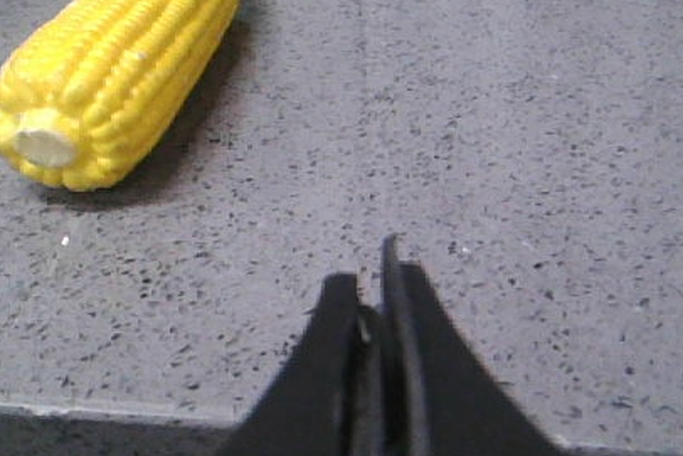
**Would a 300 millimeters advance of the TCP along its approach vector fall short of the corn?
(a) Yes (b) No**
(b)

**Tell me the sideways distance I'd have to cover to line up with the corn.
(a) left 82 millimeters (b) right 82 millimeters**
(a)

